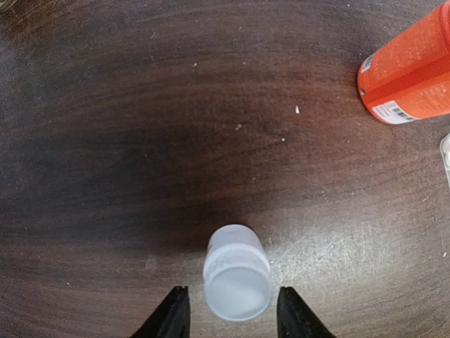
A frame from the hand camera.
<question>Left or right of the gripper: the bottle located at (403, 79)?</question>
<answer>right</answer>
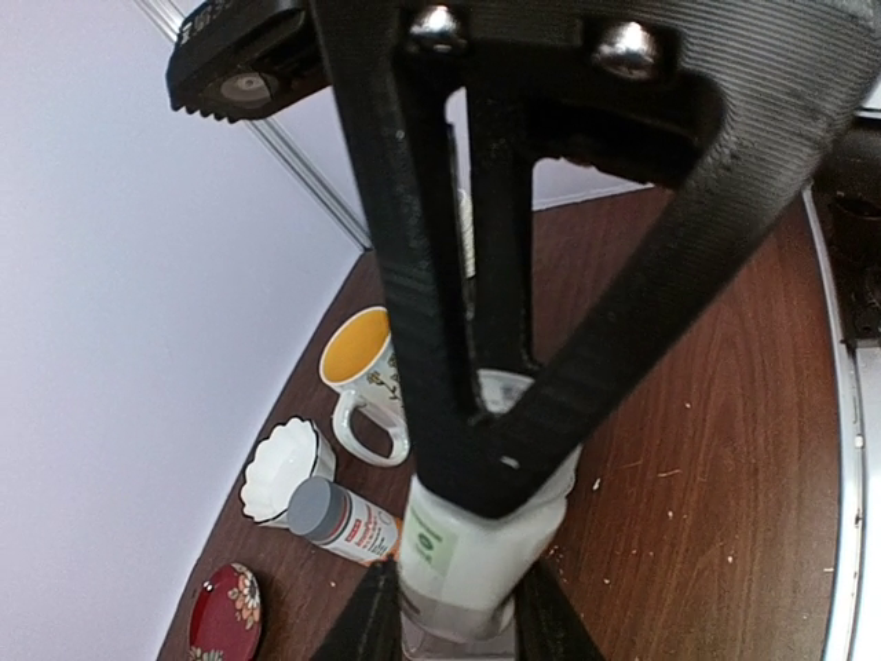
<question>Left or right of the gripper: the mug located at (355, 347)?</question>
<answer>left</answer>
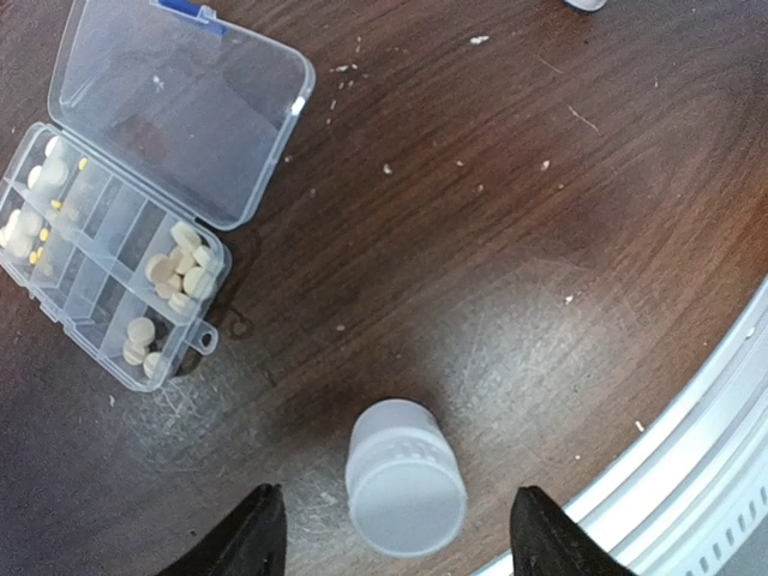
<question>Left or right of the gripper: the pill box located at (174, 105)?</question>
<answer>left</answer>
